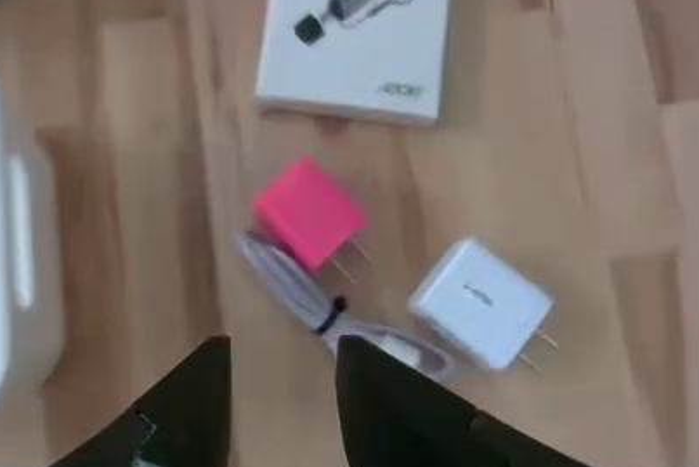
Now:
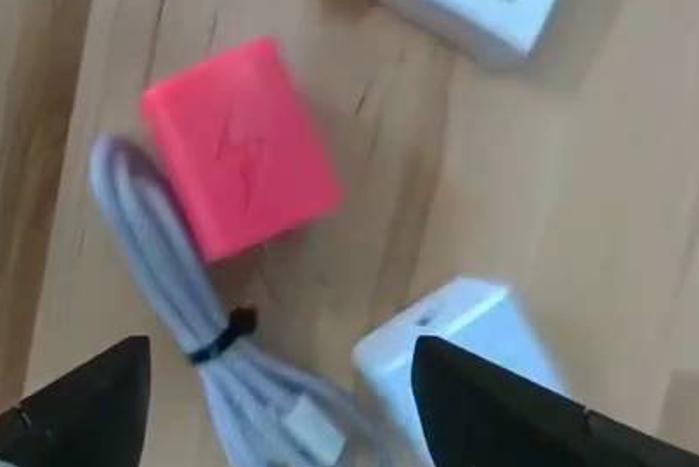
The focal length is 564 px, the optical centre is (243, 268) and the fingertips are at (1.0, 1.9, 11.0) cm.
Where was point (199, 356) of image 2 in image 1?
[321, 328]
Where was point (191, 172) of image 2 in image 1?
[292, 228]
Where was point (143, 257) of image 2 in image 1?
[281, 284]
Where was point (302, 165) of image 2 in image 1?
[343, 207]
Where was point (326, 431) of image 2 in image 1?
[408, 349]
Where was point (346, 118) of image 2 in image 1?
[356, 181]
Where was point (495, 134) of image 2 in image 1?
[441, 162]
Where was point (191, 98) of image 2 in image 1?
[279, 197]
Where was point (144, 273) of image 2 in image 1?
[281, 288]
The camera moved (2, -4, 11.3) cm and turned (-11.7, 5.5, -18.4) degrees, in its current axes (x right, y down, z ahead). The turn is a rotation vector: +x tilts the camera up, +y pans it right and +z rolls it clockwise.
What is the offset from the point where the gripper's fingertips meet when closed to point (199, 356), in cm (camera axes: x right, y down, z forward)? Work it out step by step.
In image 1: (321, 328)
Lens distortion: small
With the camera's turn undone = (321, 328) rotated by (11.7, -5.5, 18.4) degrees = (263, 227)
Disparity in y = 227 - 356 = -129 px
Pixels from centre = 227 - 268 = -41 px
Depth = (focal length · move down - pixels from centre · move ahead) / disparity = (564 · (-4) - (-41) · 11.3) / (-129) = (-2256 - (-463.3)) / (-129) = -1792.7 / (-129) = 13.9 cm
Right of the camera = (x - centre x) · depth / focal length = (199 - 243) · 13.9 / 564 = -1.1 cm
Down from the camera = (y - centre y) · depth / focal length = (356 - 268) · 13.9 / 564 = 2.2 cm
From the fingertips = (right, down, depth) - fingertips = (-1.1, 2.2, 13.9) - (1.0, 1.9, 11.0) = (-2.1, 0.3, 2.9) cm
Between the fingers? no
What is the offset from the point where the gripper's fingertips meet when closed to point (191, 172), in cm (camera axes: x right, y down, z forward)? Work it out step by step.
In image 1: (292, 228)
Lens distortion: small
With the camera's turn undone = (292, 228) rotated by (11.7, -5.5, 18.4) degrees = (268, 121)
Disparity in x = 268 - 191 = 77 px
Pixels from centre = 268 - 243 = 25 px
Depth = (focal length · move right - pixels from centre · move ahead) / disparity = (564 · 2 - 25 · 11.3) / 77 = (1128 - 282.5) / 77 = 845.5 / 77 = 11.0 cm
Right of the camera = (x - centre x) · depth / focal length = (191 - 243) · 11.0 / 564 = -1.0 cm
Down from the camera = (y - centre y) · depth / focal length = (172 - 268) · 11.0 / 564 = -1.9 cm
From the fingertips = (right, down, depth) - fingertips = (-1.0, -1.9, 11.0) - (1.0, 1.9, 11.0) = (-2.0, -3.8, 0.0) cm
Between the fingers? no
